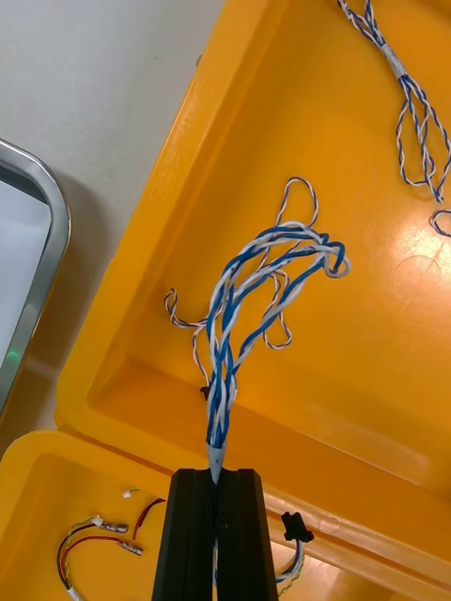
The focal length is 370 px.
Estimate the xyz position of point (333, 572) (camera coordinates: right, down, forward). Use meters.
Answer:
(0.095, 0.224, 0.302)

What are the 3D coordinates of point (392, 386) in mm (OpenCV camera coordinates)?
(123, 61, 260)

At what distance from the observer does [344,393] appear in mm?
261

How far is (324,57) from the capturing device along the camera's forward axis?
0.208 meters

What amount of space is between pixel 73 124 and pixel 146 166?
49mm

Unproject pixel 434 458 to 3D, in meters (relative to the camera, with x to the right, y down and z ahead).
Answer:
(0.163, 0.119, 0.276)

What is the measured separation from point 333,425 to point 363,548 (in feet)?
0.248

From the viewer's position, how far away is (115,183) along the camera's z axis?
22.8 cm

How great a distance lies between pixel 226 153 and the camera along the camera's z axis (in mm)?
221

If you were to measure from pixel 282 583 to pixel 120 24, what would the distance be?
1.365ft

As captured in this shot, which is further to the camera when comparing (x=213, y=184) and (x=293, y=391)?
(x=293, y=391)

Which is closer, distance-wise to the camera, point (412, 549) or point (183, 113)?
point (183, 113)

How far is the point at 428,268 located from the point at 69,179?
0.770 feet

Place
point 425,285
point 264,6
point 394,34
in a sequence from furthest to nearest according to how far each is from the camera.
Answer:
1. point 425,285
2. point 394,34
3. point 264,6

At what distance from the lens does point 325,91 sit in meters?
0.213

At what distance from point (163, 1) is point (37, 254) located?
0.536ft

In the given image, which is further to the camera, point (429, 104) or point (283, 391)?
point (283, 391)

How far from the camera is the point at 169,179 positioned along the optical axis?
164 millimetres

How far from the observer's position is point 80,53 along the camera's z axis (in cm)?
21.0

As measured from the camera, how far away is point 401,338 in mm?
250

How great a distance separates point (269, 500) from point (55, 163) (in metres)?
0.235

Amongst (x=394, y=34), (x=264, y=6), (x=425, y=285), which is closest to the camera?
(x=264, y=6)

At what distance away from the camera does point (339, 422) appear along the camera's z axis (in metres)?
0.266
